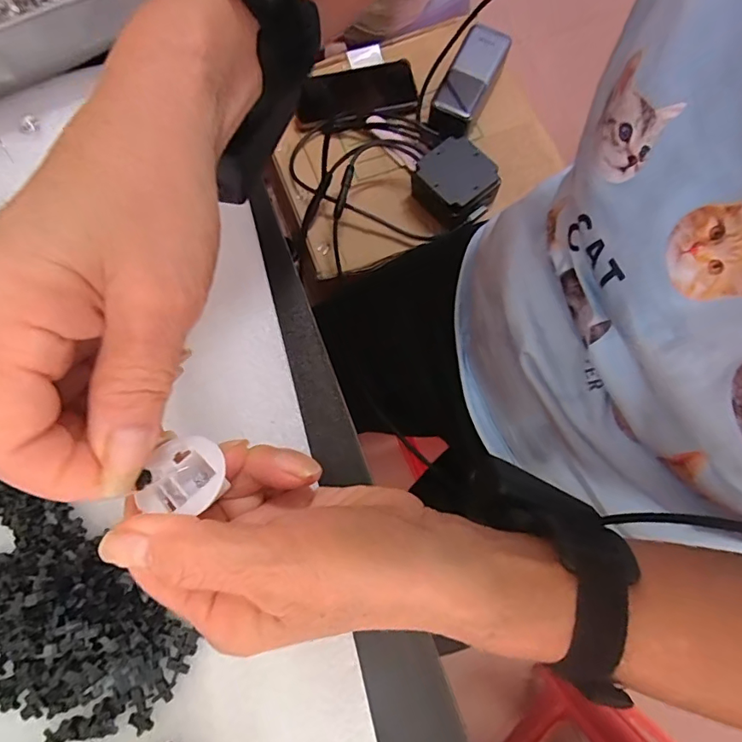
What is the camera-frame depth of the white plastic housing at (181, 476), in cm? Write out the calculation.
Edges: (137, 488), (228, 488)
Physical span across the view ~ 3.4 cm
Apparent span = 228 - 137 = 91 px
Focal length ~ 490 px
Depth = focal length * physical span / apparent span = 490 * 3.4 / 91 = 18.3 cm
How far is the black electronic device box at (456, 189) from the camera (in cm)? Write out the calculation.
Edges: (484, 153), (427, 211)
Physical span across the view ~ 9.5 cm
Apparent span = sqrt((484 - 427)**2 + (211 - 153)**2) = 81 px
Depth = focal length * physical span / apparent span = 490 * 9.5 / 81 = 57.5 cm
